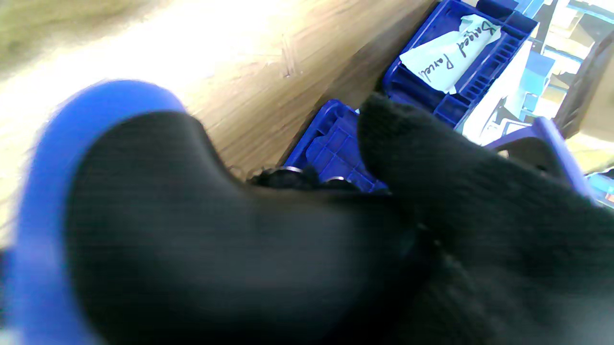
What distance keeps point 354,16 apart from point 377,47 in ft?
0.319

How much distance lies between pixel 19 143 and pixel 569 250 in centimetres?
21.1

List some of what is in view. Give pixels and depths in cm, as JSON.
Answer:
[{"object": "handwritten tag", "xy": [451, 54], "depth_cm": 39.5}]

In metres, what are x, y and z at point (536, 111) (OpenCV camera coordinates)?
(0.581, -0.151, 0.669)

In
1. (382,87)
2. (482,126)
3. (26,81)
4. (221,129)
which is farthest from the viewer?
(482,126)

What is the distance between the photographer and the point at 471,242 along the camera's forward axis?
2.24 inches

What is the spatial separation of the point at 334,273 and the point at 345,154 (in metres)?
0.252

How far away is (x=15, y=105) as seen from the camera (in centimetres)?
11.7

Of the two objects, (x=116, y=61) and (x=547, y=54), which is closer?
(x=116, y=61)

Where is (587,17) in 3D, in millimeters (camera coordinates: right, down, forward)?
(846, -466, 778)

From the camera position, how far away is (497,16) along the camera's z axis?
0.376 m

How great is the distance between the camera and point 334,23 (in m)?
0.256

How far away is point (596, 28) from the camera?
29.76 inches

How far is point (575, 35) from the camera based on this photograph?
0.770 metres

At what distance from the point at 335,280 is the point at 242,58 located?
0.188 m

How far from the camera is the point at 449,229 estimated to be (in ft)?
0.198

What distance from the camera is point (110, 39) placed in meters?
0.129

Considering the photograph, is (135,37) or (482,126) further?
(482,126)
